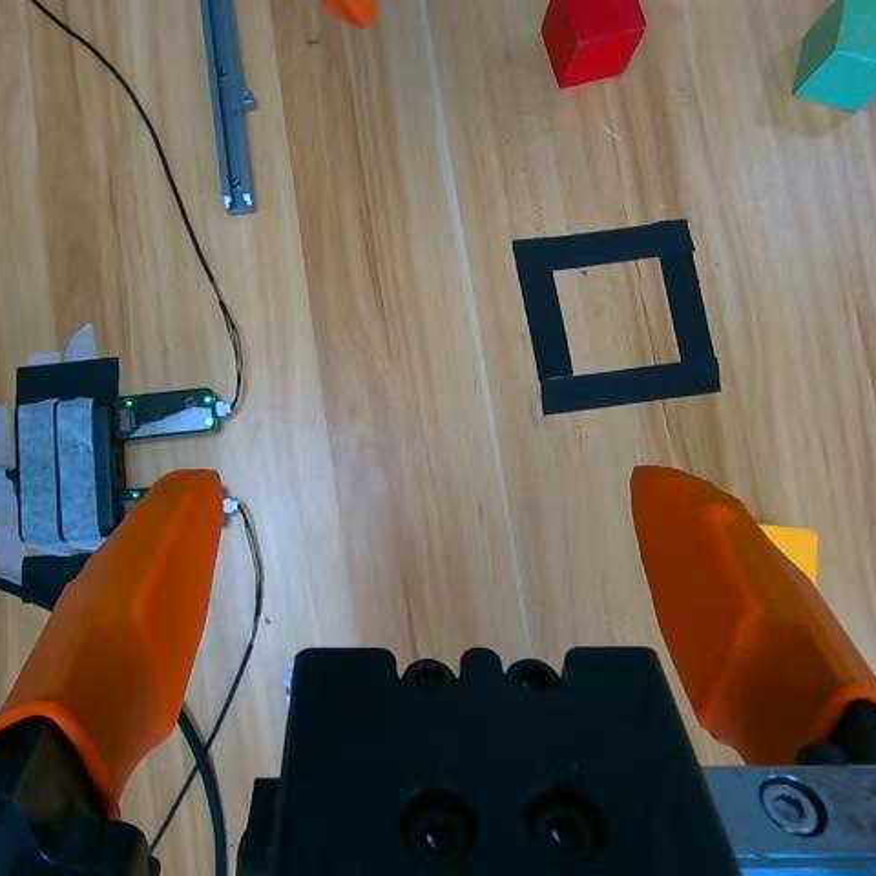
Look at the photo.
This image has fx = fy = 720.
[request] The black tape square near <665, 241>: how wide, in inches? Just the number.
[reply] 4.0
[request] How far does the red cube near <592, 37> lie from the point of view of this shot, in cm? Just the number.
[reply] 37.9
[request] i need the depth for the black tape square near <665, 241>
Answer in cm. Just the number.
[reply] 41.0
